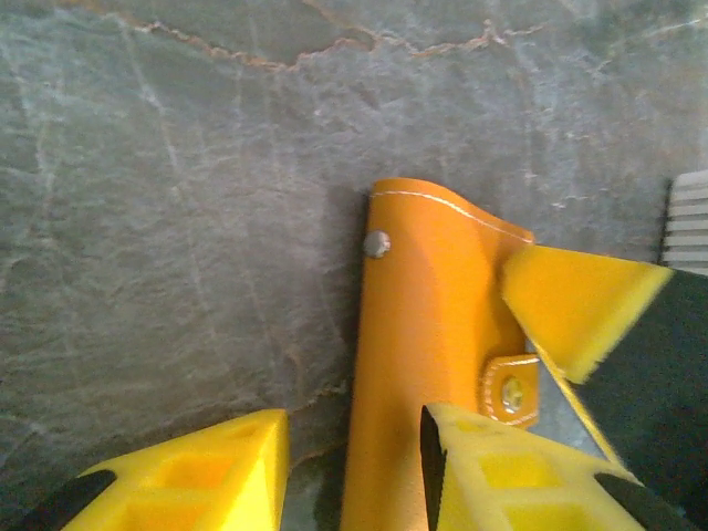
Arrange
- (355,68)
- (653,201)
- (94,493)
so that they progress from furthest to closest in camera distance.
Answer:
(653,201)
(355,68)
(94,493)

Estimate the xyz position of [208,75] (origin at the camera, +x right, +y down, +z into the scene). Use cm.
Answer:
(-2.7, -3.7, 8.3)

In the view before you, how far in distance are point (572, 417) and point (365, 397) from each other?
14.6cm

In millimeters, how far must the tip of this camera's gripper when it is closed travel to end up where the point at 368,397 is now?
8

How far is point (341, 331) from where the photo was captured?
4.26 inches

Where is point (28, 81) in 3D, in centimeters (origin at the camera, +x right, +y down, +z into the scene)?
(-4.9, -2.8, 6.6)

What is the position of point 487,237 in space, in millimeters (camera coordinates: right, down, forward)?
(39, -8, 121)

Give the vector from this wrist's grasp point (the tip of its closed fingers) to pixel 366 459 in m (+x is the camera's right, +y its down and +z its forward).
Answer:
(0.003, 0.008, 0.003)

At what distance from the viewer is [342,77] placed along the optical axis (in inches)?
4.10

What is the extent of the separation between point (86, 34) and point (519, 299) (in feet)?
0.37

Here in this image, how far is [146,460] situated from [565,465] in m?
0.07

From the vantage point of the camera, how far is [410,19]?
118 millimetres

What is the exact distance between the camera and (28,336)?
0.07 metres

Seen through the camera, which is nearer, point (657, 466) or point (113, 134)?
point (113, 134)

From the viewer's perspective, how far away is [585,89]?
0.19m

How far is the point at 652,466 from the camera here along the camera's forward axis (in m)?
0.10

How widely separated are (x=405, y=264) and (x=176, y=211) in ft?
0.16

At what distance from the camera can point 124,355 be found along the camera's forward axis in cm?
7.7

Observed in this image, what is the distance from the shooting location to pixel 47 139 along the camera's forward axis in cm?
6.8

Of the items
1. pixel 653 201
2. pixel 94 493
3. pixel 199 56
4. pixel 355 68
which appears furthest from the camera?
pixel 653 201

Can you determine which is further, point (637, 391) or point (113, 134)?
point (637, 391)

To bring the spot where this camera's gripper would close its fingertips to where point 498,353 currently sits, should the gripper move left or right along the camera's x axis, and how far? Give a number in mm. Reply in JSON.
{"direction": "right", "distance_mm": 41}

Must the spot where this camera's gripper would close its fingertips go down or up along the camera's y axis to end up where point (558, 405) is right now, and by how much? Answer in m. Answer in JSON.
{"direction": "down", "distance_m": 0.026}

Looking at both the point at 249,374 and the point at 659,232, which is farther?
the point at 659,232

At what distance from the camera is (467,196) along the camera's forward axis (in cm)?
13.8

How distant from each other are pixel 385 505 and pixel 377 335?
0.120 feet

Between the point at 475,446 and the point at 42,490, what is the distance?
0.231 ft
